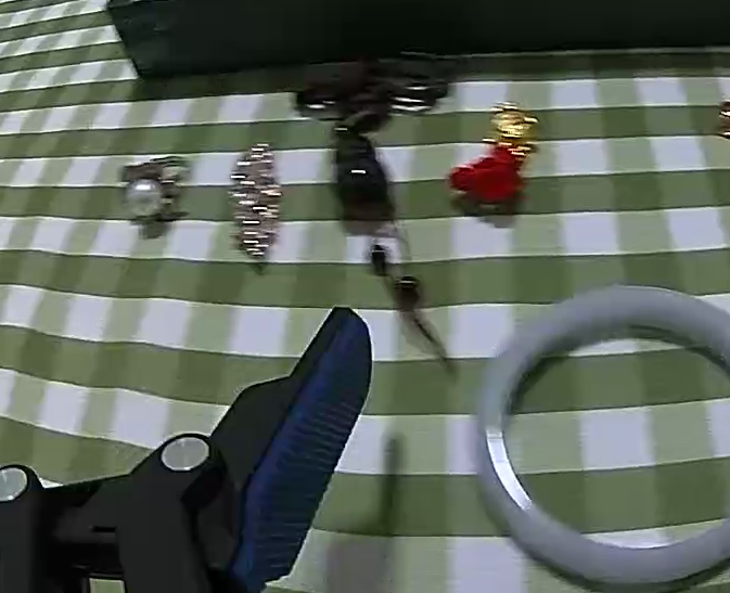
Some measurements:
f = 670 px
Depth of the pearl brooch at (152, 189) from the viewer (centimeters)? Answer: 19.5 centimeters, roughly.
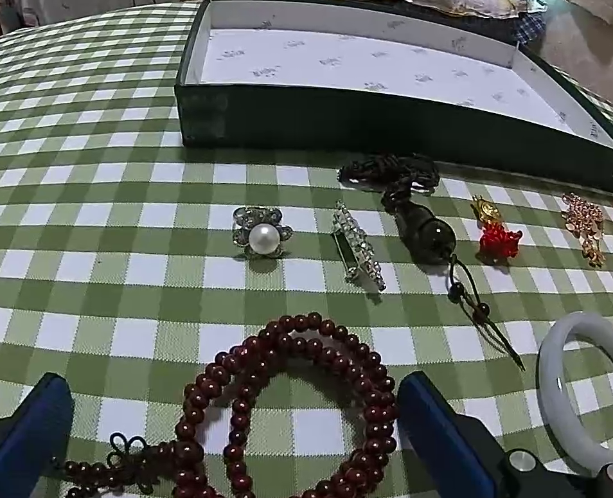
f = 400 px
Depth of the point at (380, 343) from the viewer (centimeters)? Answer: 13.0 centimeters, roughly.
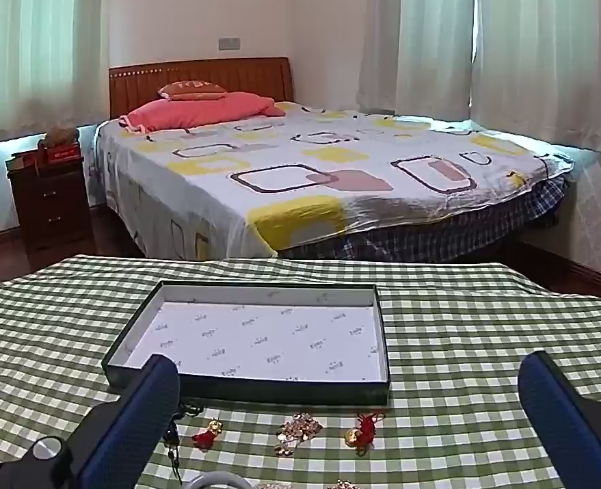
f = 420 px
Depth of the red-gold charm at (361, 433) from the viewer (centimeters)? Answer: 37.6 centimeters, roughly.
